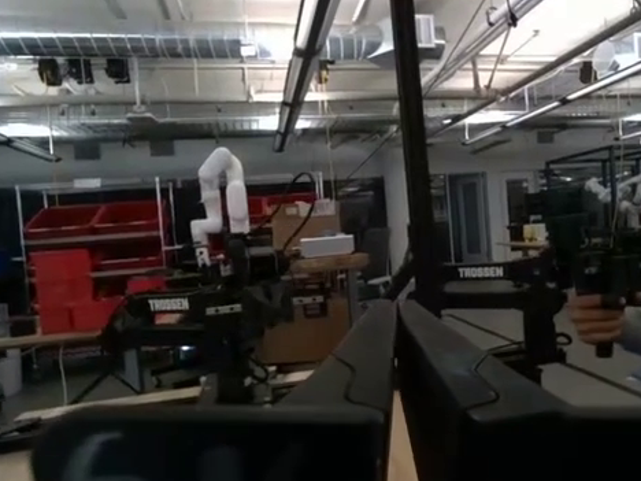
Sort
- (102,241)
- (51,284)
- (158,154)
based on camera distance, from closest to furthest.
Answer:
(51,284), (102,241), (158,154)

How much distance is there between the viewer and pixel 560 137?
496.4cm

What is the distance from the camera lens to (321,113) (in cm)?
501.0

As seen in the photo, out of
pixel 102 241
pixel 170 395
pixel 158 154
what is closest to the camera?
pixel 170 395

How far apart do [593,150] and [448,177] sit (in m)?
1.800

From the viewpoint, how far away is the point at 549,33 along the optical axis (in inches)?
146.37

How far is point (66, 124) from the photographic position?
4749 mm

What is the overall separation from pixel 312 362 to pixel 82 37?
9.666ft

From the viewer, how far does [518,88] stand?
442.3 centimetres

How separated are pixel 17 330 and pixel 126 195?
2947 mm

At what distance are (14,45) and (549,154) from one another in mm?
5153

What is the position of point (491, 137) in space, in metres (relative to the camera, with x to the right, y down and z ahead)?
(1.962, -1.182, 4.955)

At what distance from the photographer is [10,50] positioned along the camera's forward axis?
3.555 meters

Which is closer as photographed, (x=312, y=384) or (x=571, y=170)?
(x=312, y=384)

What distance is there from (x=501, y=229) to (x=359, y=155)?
1822mm

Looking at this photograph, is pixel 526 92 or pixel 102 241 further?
pixel 526 92

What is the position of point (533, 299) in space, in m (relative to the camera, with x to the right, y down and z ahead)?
(0.426, 0.118, 0.850)

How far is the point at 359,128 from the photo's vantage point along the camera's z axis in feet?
16.949

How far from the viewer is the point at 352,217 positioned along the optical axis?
4915mm

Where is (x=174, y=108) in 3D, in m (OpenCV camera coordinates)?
(-1.545, -1.404, 4.903)

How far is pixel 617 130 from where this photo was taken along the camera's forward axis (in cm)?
490.8

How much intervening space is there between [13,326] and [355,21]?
3104 millimetres

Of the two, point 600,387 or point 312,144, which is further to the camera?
point 312,144
